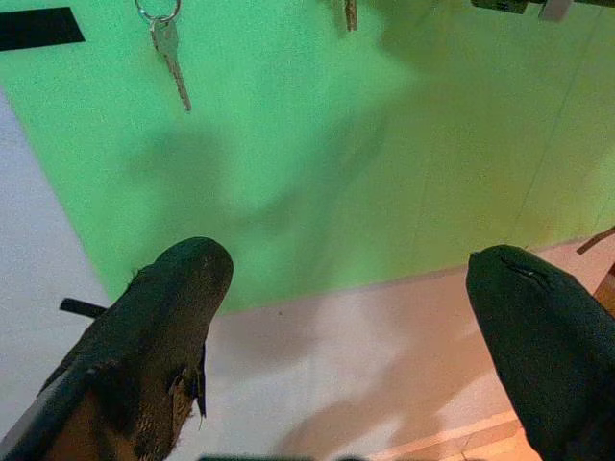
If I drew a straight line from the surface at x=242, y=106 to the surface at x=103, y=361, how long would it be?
The distance separating the surface at x=242, y=106 and the surface at x=103, y=361 is roughly 9.3 inches.
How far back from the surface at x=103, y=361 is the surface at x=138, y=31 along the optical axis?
Subtracting the depth of the surface at x=103, y=361 from that of the surface at x=138, y=31 gives 6.6 inches.
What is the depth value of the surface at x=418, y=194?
From where the picture was taken, the surface at x=418, y=194 is about 14.4 inches away.
